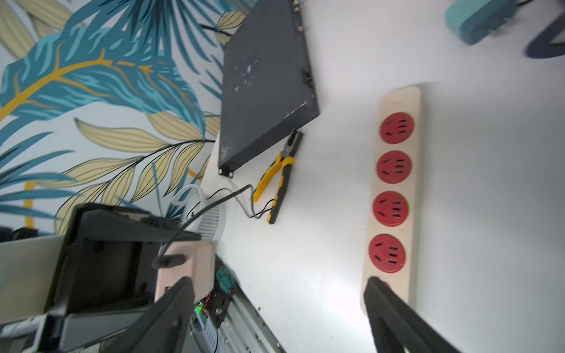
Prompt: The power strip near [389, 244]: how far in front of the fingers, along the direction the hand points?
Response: 3.8 in

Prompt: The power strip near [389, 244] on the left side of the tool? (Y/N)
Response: N

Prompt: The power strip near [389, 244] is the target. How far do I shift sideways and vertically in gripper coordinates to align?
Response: right by 4.7 in, down by 2.8 in

